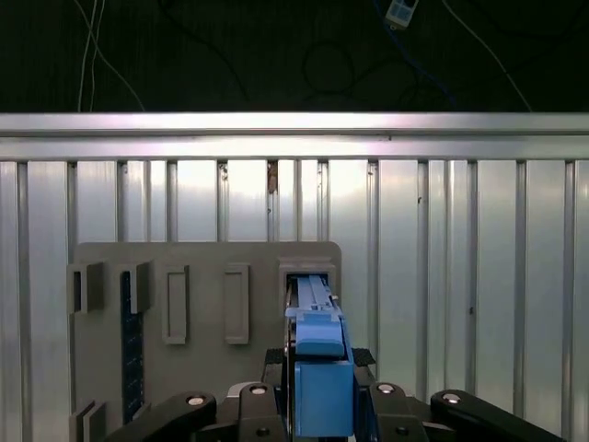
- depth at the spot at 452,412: 10.6 cm.
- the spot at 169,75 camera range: 111.3 cm.
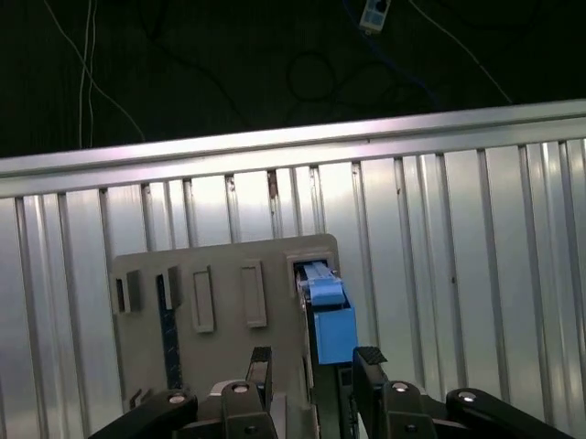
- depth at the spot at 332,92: 116.9 cm.
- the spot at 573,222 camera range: 34.2 cm.
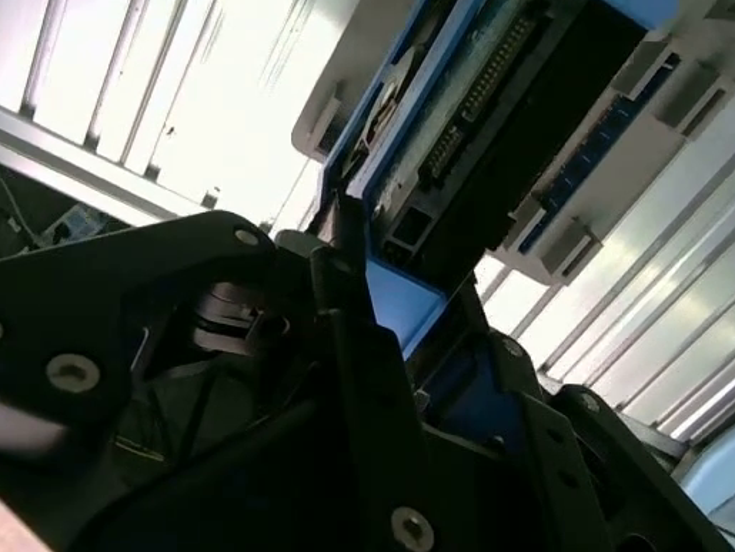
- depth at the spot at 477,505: 8.0 cm.
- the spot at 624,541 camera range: 9.4 cm.
